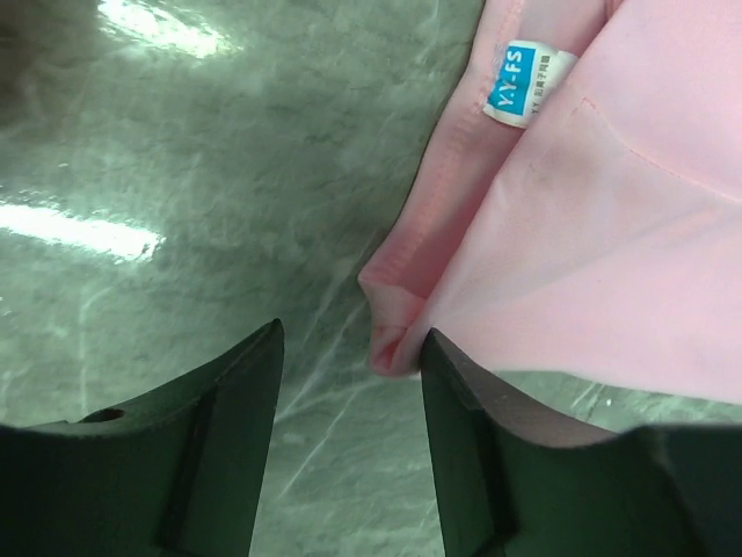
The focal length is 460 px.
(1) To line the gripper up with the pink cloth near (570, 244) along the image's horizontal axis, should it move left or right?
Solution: right
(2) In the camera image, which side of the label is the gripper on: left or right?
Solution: left
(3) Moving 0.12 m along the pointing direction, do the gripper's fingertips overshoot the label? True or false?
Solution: true
